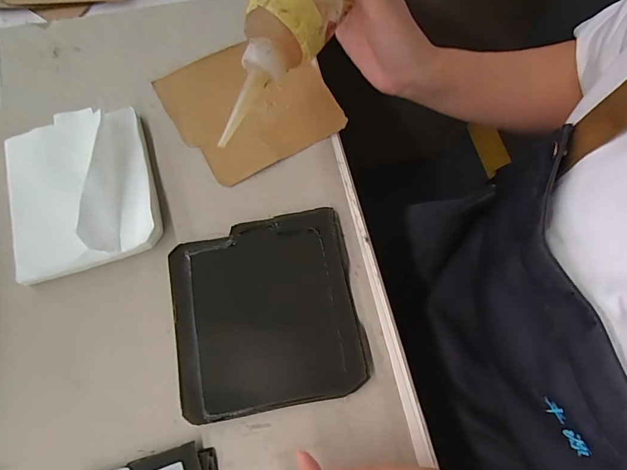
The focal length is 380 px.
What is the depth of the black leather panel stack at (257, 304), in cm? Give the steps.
Opposite edges: (174, 336), (354, 301)
Physical span ≈ 13.8 cm
Apparent span = √((354 − 174)² + (336 − 301)²) = 183 px
Depth = focal length × physical span ÷ apparent span = 380 × 13.8 ÷ 183 = 28.7 cm
